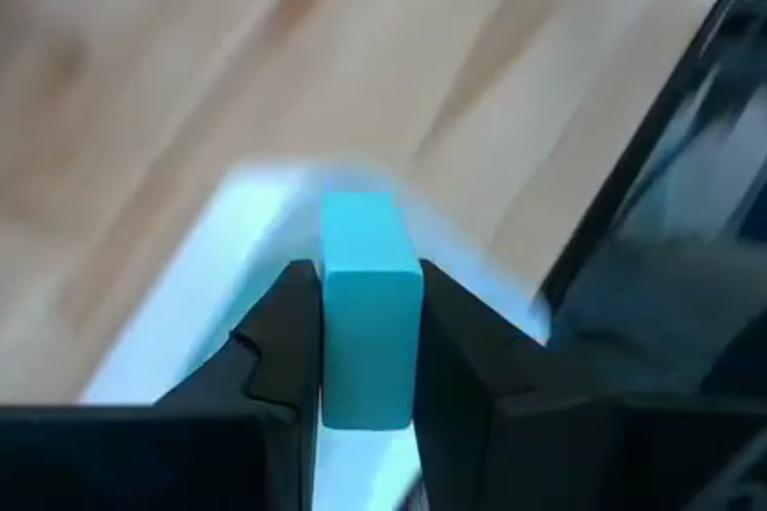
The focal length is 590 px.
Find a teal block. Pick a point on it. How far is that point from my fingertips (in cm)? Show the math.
Where the fingertips would meet: pixel (363, 292), depth ≈ 11.0 cm
Teal block: pixel (370, 269), depth ≈ 8.8 cm
Forward = object depth - fingertip depth = 8.8 - 11.0 = -2.2 cm
Right of the fingertips ≈ -0.1 cm
Down from the fingertips ≈ -0.7 cm
Total distance = sqrt(forward^2 + right^2 + down^2) = sqrt((-2.2)^2 + (-0.1)^2 + (-0.7)^2) = 2.3 cm
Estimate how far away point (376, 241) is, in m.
0.097
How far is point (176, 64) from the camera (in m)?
0.241
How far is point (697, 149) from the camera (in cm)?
36.6
